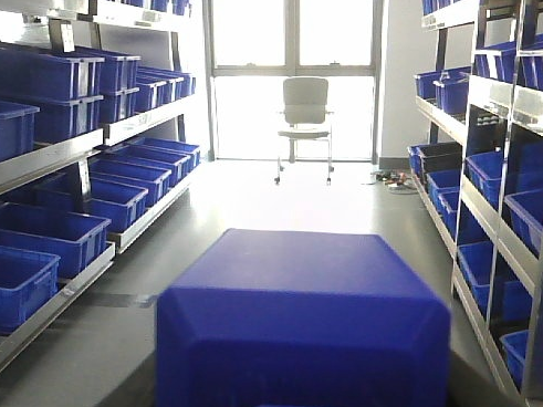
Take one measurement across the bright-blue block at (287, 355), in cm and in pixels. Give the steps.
Real span ≈ 4.4 cm
Endpoints: (157, 353), (447, 359)
Span in pixels = √((447 − 157)² + (359 − 353)²) = 290 px
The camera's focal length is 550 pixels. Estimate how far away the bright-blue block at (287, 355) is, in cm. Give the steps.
Depth = focal length × real span / span in pixels = 550 × 4.4 / 290 = 8.3 cm
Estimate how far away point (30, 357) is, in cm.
207.0
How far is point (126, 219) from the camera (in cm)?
276.2
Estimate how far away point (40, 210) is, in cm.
248.5
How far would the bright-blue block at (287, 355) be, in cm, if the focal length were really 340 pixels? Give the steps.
Depth = focal length × real span / span in pixels = 340 × 4.4 / 290 = 5.2 cm
